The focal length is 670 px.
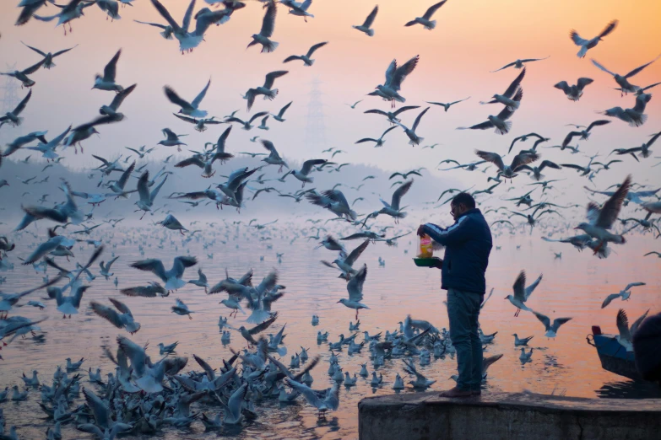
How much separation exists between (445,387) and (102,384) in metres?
5.08

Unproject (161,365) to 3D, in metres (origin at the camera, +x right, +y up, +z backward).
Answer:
(-2.12, -1.83, -8.42)

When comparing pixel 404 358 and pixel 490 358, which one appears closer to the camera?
pixel 490 358

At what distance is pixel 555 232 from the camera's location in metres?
58.4

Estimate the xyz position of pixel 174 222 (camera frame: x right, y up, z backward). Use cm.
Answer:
(-280, -4, -1202)

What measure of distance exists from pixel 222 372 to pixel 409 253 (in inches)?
1137

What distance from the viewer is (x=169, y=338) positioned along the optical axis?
1368 cm

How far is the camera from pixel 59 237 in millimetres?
11547

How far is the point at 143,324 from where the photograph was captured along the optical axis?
15.2 meters

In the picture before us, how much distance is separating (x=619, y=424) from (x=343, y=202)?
8.13 meters

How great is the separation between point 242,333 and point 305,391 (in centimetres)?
255

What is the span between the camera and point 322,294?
20.1m

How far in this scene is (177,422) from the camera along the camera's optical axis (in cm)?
835

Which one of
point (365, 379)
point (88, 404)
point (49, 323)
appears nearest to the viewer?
point (88, 404)

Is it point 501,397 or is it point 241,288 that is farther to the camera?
point 241,288

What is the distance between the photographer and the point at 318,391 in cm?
891

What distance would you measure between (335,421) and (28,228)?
54.3 m

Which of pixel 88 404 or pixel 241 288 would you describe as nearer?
pixel 88 404

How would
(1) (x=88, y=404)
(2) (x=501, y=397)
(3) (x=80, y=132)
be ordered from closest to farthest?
(2) (x=501, y=397), (1) (x=88, y=404), (3) (x=80, y=132)

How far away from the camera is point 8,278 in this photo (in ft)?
73.8

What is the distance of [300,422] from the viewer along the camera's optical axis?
8484mm

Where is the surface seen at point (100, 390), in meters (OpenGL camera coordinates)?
(-3.34, -2.48, -9.73)

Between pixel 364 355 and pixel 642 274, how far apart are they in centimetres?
1696
